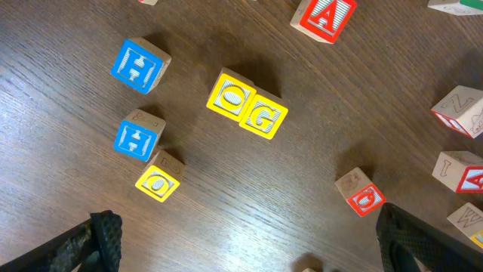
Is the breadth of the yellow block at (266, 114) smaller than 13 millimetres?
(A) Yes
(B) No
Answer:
B
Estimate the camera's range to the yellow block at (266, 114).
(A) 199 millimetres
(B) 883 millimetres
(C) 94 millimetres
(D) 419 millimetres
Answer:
A
